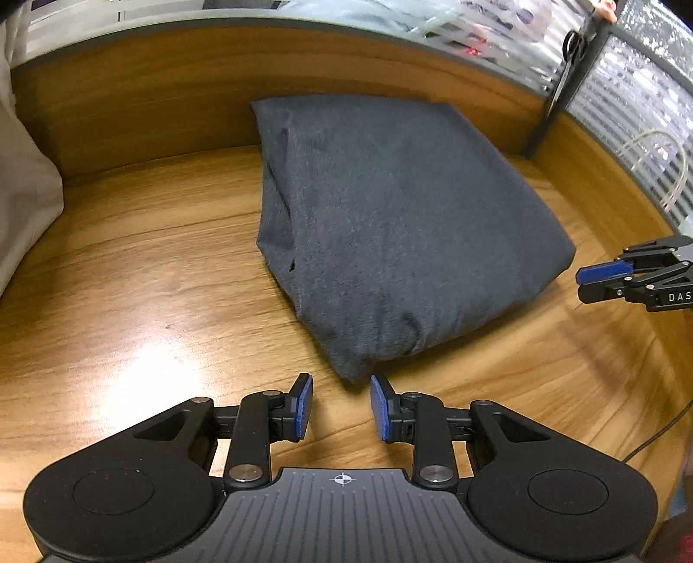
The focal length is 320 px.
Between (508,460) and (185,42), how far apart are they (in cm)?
32.7

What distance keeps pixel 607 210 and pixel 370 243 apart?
1.554 ft

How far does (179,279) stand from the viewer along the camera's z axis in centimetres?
19.5

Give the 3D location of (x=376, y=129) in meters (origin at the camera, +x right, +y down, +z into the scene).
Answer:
(0.029, -0.150, 0.258)

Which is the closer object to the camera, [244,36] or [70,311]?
[70,311]

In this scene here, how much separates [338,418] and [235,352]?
0.228ft

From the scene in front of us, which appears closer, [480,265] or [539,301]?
[480,265]

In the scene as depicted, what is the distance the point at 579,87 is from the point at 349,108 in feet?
1.421

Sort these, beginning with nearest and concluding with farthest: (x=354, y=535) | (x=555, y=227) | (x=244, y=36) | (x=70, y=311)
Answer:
(x=354, y=535)
(x=70, y=311)
(x=244, y=36)
(x=555, y=227)

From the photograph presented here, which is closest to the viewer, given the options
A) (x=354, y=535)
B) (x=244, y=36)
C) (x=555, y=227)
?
(x=354, y=535)

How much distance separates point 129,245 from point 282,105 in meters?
0.170

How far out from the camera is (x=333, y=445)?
0.164 m

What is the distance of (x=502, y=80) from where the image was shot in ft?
1.118

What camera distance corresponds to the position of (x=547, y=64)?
331 millimetres

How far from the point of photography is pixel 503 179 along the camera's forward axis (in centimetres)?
27.7

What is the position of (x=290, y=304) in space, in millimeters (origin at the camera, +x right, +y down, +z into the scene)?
(-34, 3, 207)

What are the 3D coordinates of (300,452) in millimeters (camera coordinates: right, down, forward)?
(-23, 81, 158)

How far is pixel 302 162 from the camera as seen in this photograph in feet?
0.673

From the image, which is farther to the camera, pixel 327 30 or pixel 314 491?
pixel 327 30

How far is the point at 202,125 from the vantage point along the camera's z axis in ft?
0.849

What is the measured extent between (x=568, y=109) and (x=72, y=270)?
2.253 ft

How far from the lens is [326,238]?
180mm

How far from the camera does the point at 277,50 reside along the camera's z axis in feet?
0.746
